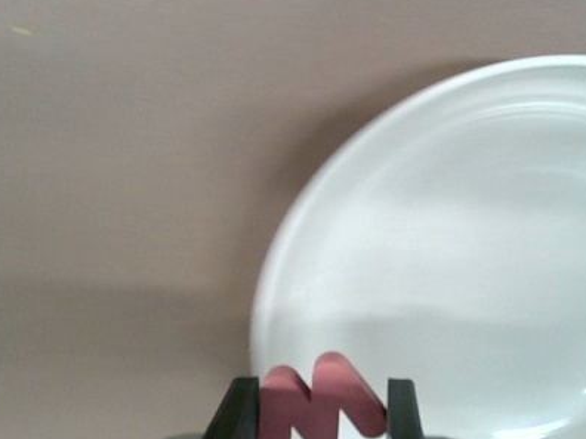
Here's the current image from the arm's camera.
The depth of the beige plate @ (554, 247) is 20 cm.
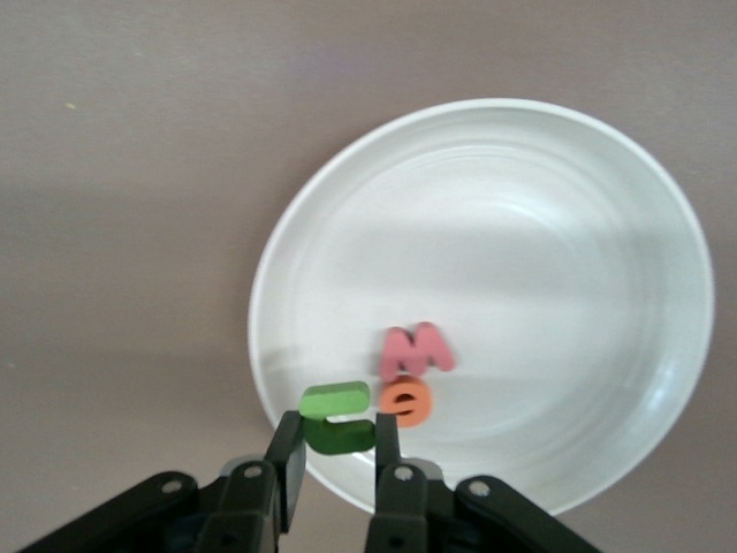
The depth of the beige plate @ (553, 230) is 20 cm.
